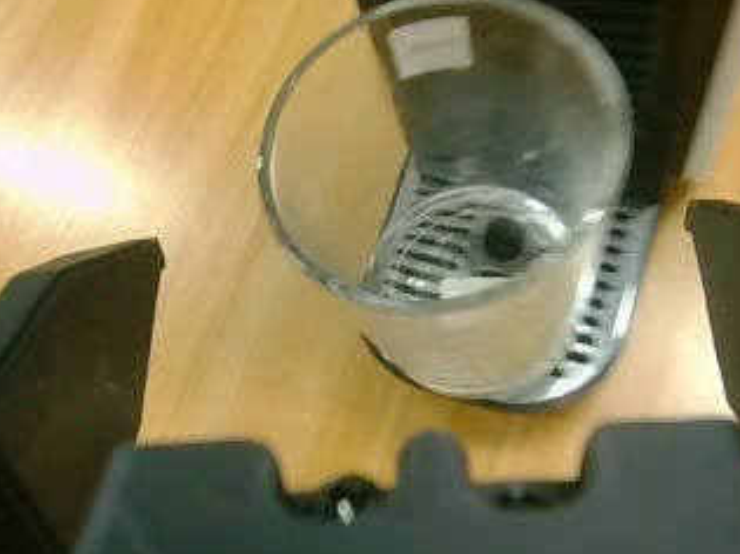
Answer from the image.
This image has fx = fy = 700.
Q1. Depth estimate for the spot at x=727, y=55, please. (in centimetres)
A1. 16.2

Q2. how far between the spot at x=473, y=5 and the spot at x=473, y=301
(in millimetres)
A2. 63

